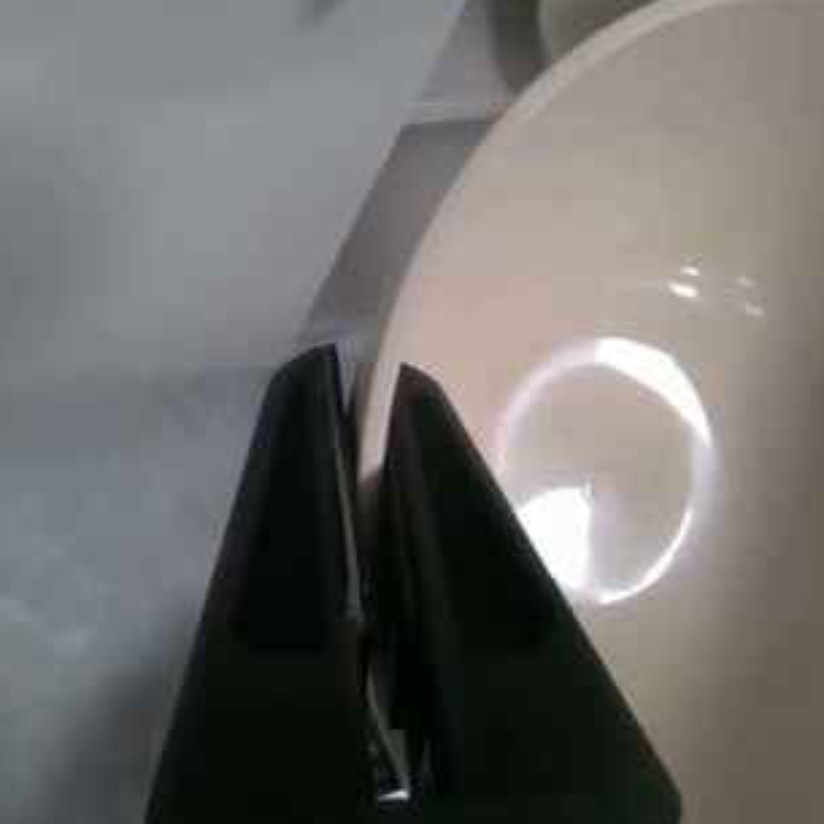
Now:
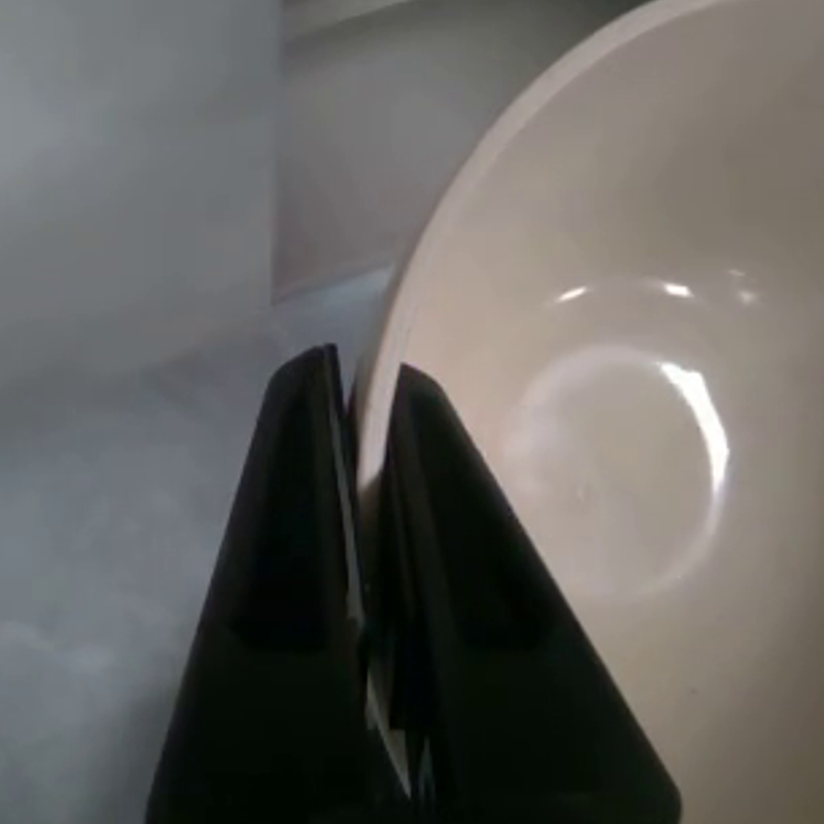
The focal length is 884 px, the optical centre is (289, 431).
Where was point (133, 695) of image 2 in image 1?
[107, 676]
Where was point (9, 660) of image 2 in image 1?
out of view
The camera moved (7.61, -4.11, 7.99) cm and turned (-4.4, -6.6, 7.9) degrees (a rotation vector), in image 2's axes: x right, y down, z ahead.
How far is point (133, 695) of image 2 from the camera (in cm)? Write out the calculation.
In image 1: (107, 676)
Lens distortion: small
Corrected for the turn = (107, 676) rotated by (4.4, 6.6, -7.9) degrees = (243, 616)
Disparity in x = 243 - 133 = 110 px
Pixels from centre = 243 - 289 = -46 px
Depth = (focal length * move right - pixels from centre * move ahead) / disparity = (884 * 7.61 - (-46) * 7.99) / 110 = (6727.24 - (-367.54)) / 110 = 7094.78 / 110 = 64.5 cm
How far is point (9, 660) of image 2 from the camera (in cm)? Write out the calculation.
In image 1: out of view, so can't triangulate
Depth by eye ~ 64.7 cm
